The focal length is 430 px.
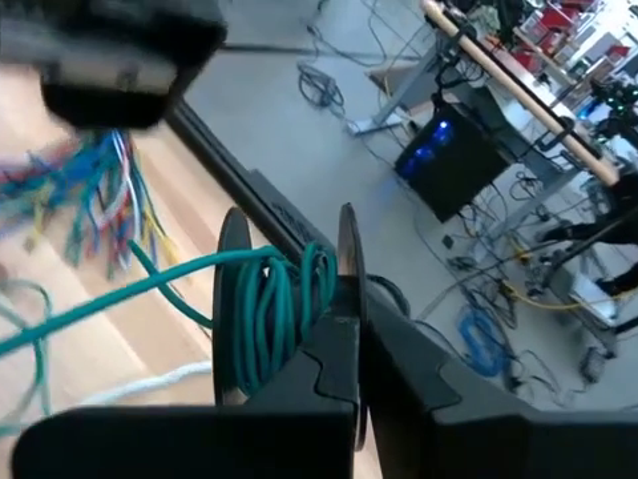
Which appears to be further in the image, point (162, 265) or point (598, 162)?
point (598, 162)

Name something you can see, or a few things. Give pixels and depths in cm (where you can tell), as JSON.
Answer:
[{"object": "small coil", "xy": [281, 309], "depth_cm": 10.6}, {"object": "thin white cord", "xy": [165, 381]}]

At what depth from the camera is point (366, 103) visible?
2.92 metres

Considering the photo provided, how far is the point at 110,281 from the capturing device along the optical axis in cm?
32.9

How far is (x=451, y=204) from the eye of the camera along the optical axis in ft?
7.97

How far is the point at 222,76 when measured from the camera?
2124 millimetres

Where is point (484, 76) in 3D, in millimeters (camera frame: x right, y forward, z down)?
(872, 2260, -857)

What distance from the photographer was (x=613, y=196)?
2.39 meters

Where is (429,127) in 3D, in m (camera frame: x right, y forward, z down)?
(0.619, 2.400, -0.626)

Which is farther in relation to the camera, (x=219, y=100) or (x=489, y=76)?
(x=489, y=76)

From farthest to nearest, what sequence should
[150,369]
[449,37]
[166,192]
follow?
[449,37] → [166,192] → [150,369]

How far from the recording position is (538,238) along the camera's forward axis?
2.76 meters

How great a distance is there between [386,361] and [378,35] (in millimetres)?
4426

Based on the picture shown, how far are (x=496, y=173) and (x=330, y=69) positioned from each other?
4.452 ft

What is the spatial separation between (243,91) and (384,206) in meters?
0.91

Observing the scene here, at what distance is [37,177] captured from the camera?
0.34 m

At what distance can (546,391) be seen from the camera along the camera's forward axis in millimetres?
1957

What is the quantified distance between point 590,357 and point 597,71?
1.50 metres
